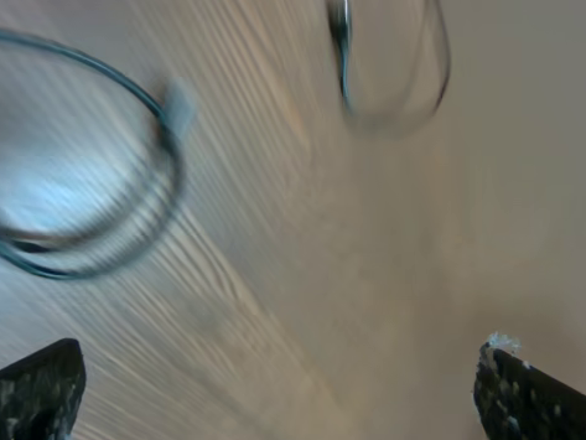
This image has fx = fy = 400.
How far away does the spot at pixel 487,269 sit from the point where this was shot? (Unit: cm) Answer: 75.2
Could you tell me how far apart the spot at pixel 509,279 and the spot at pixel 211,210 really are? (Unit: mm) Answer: 653
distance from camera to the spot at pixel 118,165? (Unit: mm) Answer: 222
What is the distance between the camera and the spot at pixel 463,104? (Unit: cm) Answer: 53.1
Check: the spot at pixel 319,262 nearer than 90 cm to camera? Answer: Yes
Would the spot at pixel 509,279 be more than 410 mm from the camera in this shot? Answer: Yes
